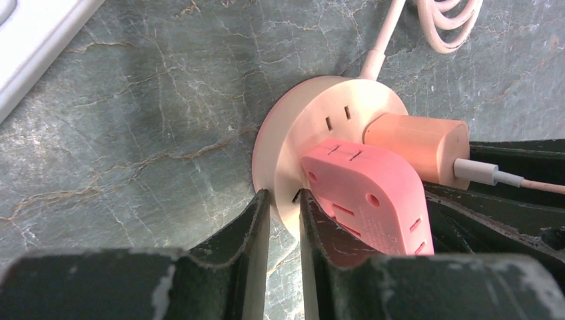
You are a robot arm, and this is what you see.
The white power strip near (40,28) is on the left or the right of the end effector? Left, no doubt.
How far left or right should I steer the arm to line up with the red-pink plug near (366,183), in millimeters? Roughly 32 mm to the right.
